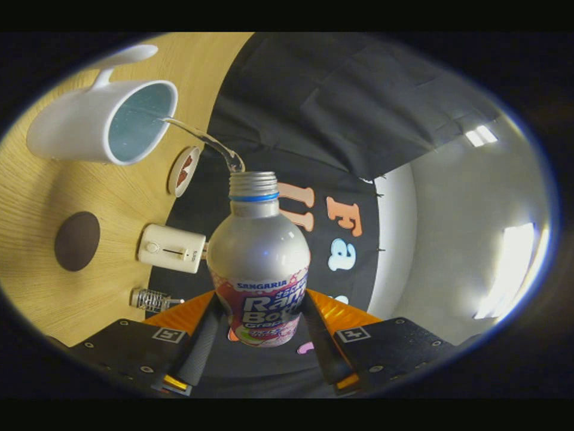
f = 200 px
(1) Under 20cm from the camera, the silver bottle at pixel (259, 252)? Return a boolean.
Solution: True
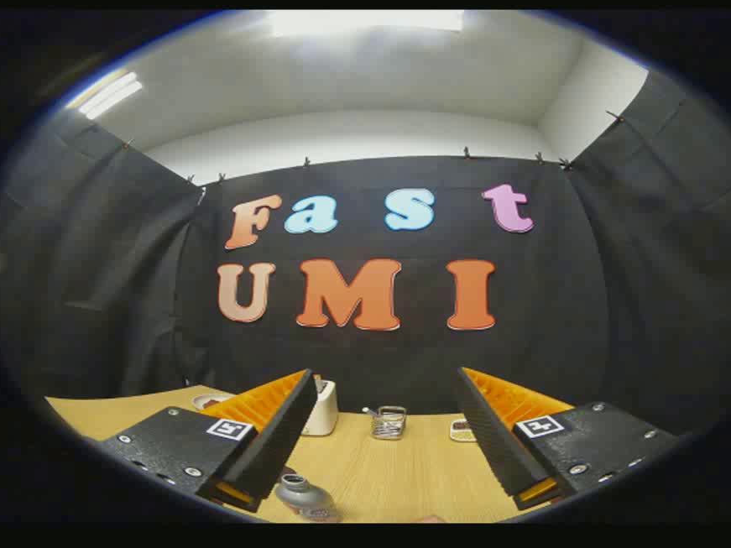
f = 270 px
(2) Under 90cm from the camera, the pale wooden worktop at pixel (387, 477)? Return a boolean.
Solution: True
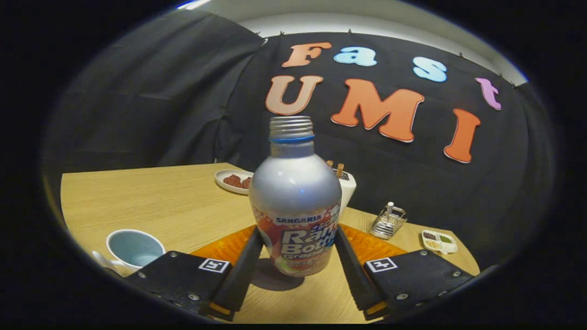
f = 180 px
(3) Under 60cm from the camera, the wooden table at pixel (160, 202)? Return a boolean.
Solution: True
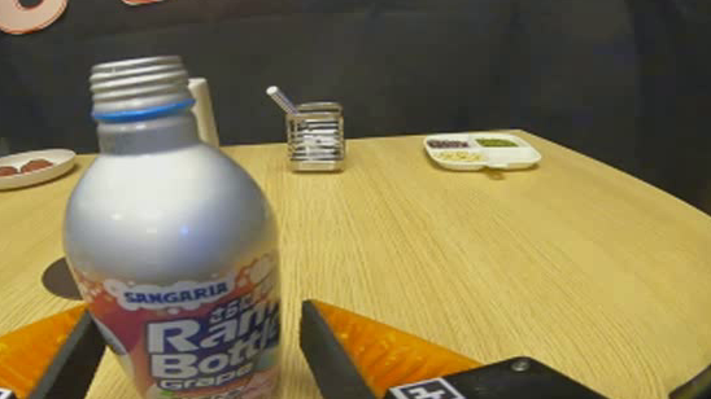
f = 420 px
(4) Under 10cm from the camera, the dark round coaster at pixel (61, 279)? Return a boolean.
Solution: False
